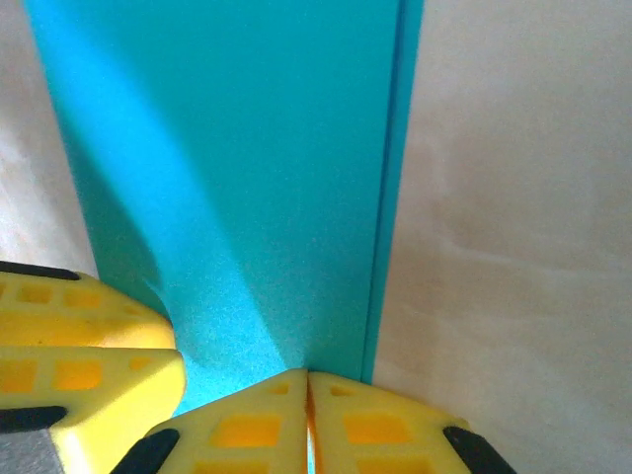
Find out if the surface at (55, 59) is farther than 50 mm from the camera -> yes
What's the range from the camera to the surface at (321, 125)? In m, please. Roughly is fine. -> roughly 0.07 m
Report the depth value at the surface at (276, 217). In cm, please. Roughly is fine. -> roughly 8 cm
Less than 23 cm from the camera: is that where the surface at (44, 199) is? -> yes
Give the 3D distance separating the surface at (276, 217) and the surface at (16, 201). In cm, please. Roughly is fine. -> roughly 15 cm
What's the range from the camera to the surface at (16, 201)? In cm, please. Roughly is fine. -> roughly 16 cm
